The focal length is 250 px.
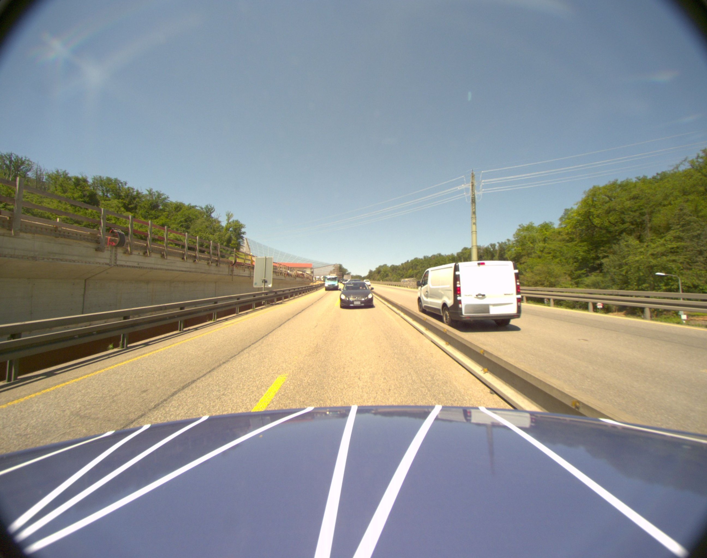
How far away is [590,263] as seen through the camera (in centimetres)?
5796

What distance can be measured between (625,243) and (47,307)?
6515 cm

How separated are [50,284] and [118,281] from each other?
249 cm

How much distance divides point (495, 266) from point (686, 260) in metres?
51.4

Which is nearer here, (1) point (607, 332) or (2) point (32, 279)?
(1) point (607, 332)

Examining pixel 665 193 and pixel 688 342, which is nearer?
pixel 688 342

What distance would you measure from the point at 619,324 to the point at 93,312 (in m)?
19.7

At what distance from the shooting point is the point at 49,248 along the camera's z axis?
8.03 meters

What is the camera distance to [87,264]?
9.24 meters

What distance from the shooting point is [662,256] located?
35383mm

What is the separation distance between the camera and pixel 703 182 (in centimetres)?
4411

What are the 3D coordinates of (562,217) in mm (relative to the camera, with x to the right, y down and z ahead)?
(60416, -18815, 72316)

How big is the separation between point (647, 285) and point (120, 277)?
194 ft

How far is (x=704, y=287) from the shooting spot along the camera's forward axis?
34211 mm

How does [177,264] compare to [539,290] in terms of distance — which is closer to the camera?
[539,290]

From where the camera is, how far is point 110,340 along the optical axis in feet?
18.1

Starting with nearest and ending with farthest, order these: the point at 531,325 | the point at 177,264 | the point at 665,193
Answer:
the point at 531,325
the point at 177,264
the point at 665,193

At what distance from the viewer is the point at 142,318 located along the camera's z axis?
661 cm

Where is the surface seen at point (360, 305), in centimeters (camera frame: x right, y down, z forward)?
(31, 121, 1288)

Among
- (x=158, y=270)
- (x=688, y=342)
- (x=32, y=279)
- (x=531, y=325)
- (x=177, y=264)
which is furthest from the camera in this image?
(x=177, y=264)

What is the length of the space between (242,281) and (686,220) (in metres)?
60.5

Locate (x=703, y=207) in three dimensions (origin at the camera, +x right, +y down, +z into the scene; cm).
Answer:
(5774, -1236, 4115)

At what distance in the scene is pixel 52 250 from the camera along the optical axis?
26.7ft
